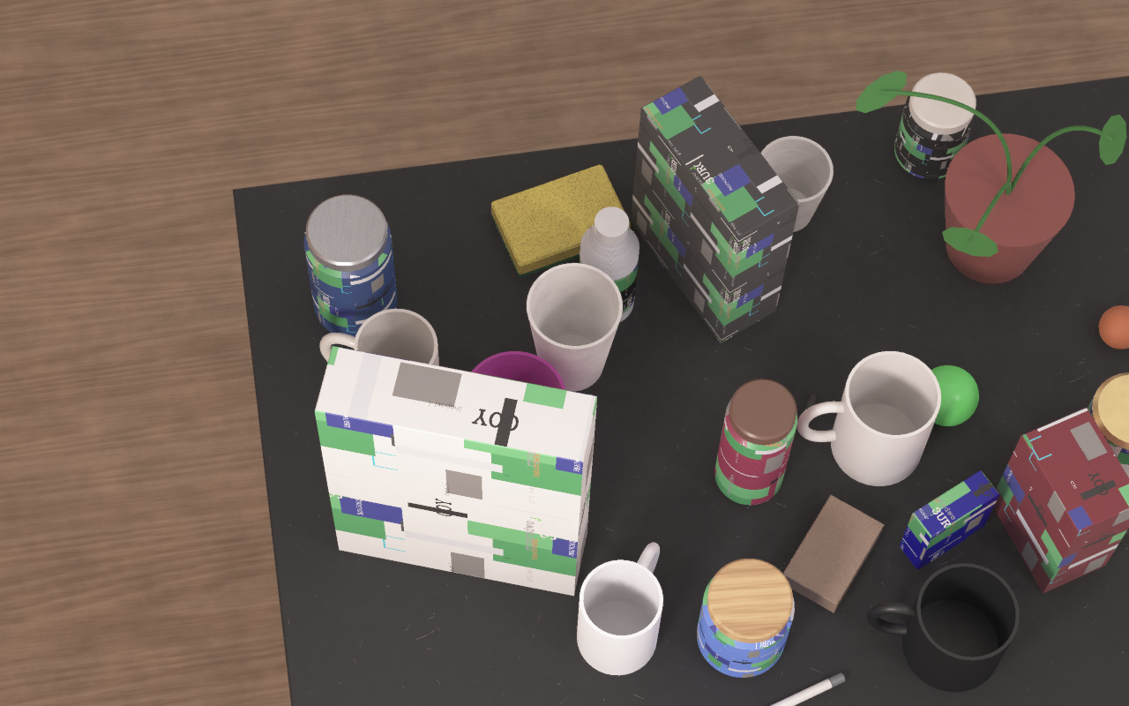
**Please report the distance between the lens and the cup at (x=574, y=320).**
2.21 m

**In this picture, how far from the camera is the mug at (x=620, y=614)?**
2.11 m

**I'd like the distance from the camera to the box at (x=948, y=520).**
2.07 m

**does the camera sit more than 0.9 m from the surface at (x=765, y=168)
(Y/N)**
Y

**What's the depth to the surface at (x=865, y=271)?**
2.26 m

**The surface at (x=421, y=216) closer than the surface at (x=237, y=324)? (Y/N)**
Y

**Quick check: how far is the cup at (x=574, y=320) from the box at (x=948, y=520)?**
0.38 m

**How long would a straight line from the mug at (x=620, y=614) to the surface at (x=237, y=324) be?**
1.05 m

